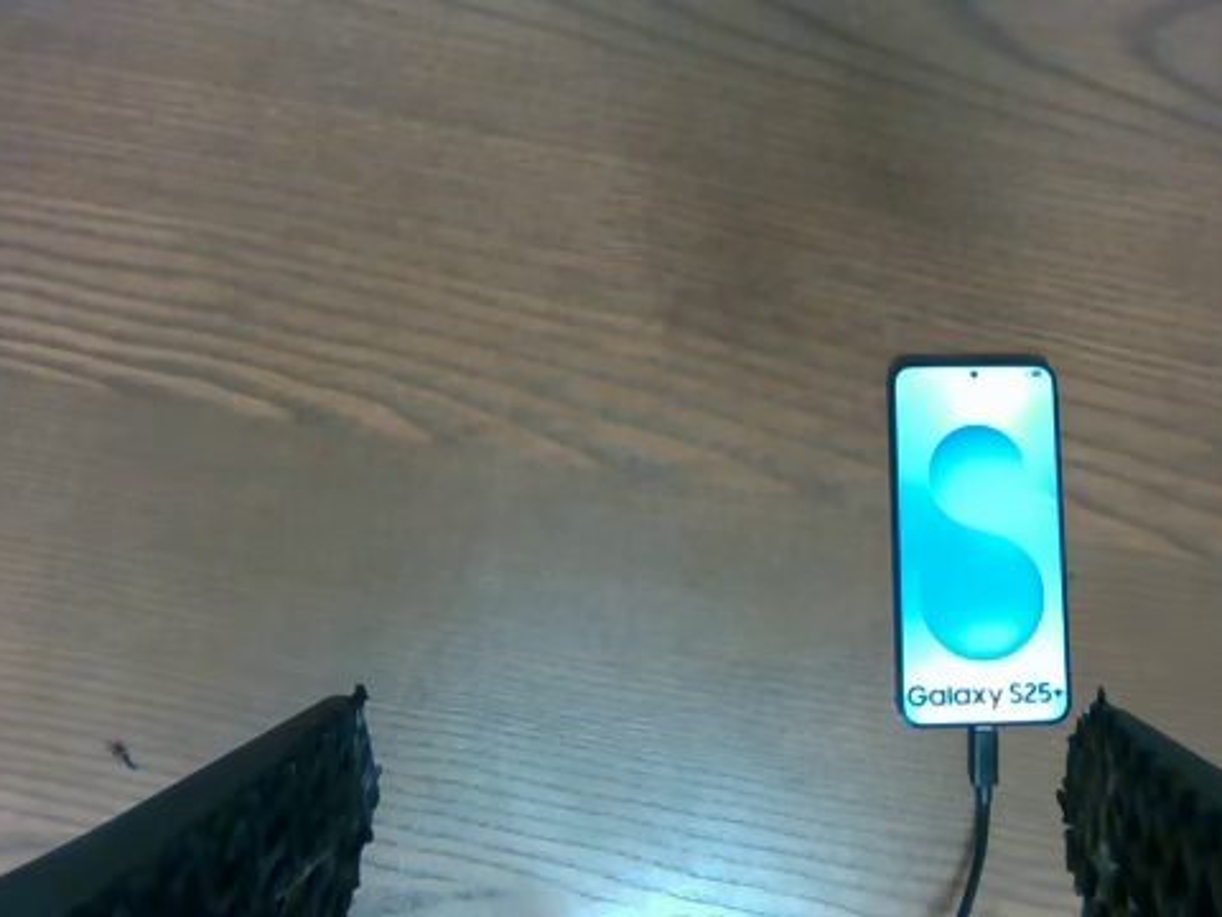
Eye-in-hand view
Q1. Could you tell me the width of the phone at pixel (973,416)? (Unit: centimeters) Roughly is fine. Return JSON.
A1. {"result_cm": 7}

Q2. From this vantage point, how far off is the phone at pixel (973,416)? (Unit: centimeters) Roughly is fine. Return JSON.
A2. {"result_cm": 37}

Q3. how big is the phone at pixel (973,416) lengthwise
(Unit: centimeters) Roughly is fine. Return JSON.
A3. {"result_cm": 16}

